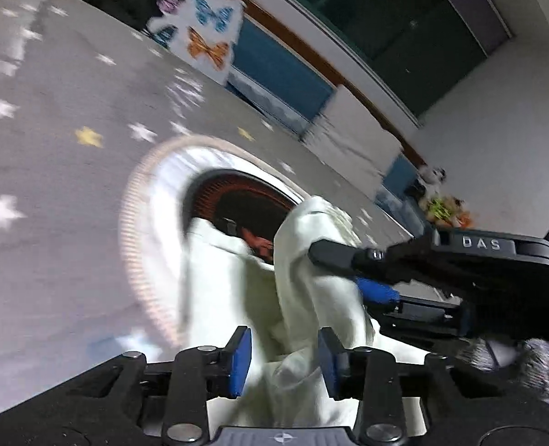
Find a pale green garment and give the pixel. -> (309, 297)
